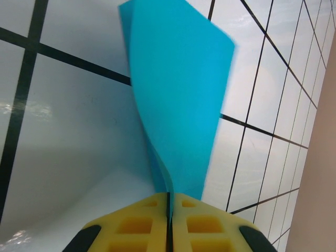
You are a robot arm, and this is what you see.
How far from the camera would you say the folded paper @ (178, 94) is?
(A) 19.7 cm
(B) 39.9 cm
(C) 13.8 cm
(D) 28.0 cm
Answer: (C) 13.8 cm
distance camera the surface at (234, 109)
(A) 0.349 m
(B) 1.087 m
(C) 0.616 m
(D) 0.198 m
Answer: (D) 0.198 m
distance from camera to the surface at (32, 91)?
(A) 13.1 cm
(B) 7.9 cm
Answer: (B) 7.9 cm
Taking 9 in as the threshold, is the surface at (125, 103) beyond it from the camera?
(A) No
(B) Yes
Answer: (A) No
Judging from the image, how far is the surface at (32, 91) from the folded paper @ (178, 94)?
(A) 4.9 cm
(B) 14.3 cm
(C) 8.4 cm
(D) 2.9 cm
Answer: (C) 8.4 cm
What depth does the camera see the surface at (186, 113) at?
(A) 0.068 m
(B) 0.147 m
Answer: (B) 0.147 m
